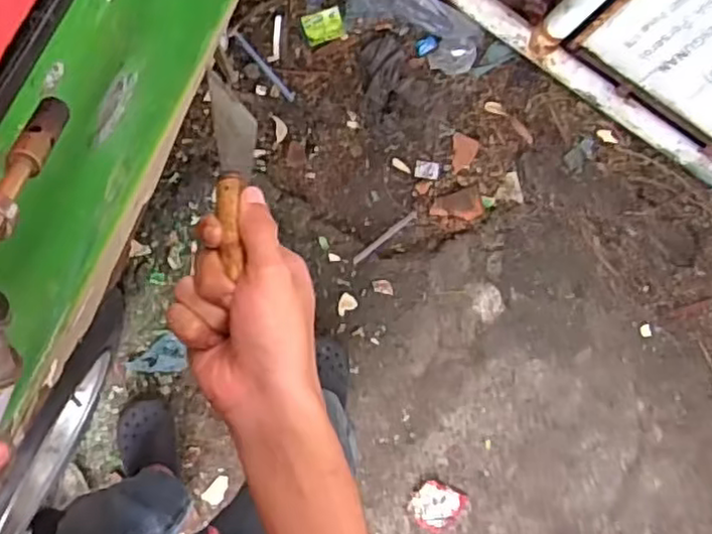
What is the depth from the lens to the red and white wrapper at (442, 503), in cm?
141.6
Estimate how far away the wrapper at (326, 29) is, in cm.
141.3
